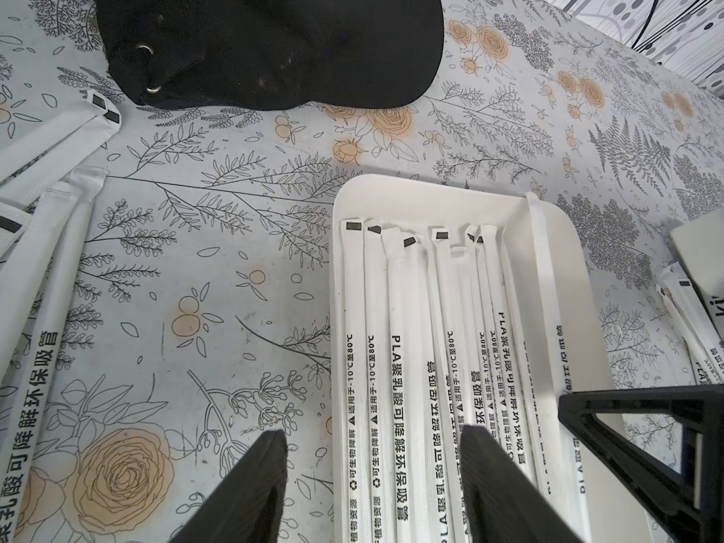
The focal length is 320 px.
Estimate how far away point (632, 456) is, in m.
0.165
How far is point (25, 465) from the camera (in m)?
0.129
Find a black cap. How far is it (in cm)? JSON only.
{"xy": [276, 35], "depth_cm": 18.3}
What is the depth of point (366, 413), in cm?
17.7
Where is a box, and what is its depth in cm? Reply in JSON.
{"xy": [428, 372], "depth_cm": 19.5}
